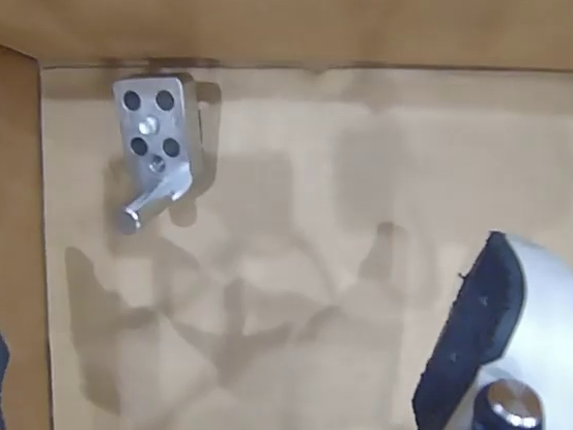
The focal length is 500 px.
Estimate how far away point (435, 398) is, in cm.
9.5
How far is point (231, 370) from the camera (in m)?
0.188
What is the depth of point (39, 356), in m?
0.188
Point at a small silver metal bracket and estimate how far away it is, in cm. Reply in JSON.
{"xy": [155, 108], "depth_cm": 15.6}
